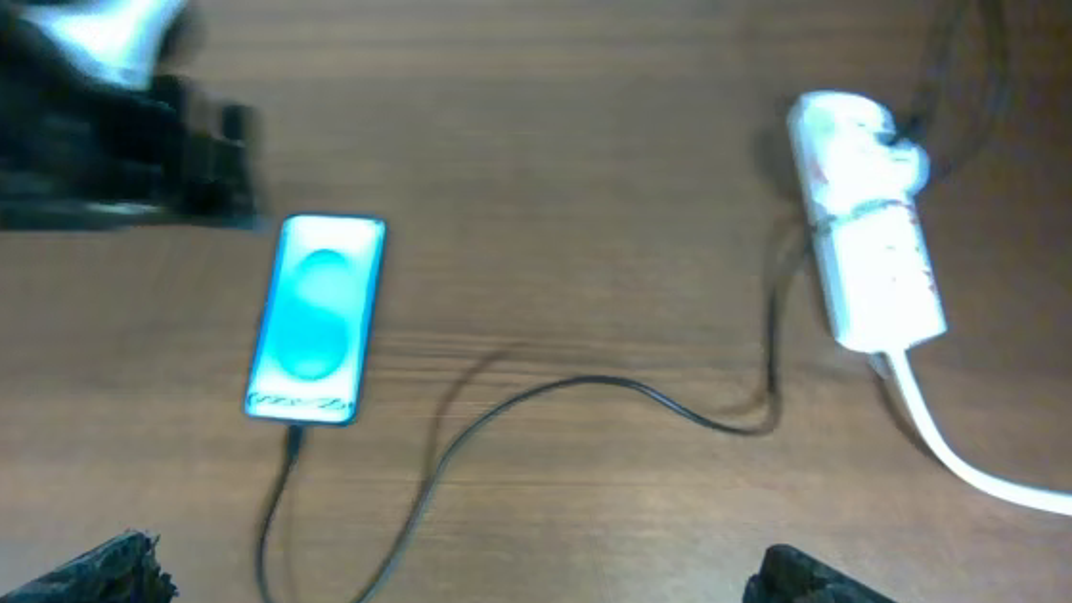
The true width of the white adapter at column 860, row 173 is 71 mm.
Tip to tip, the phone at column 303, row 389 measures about 156 mm.
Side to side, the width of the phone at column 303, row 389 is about 78 mm.
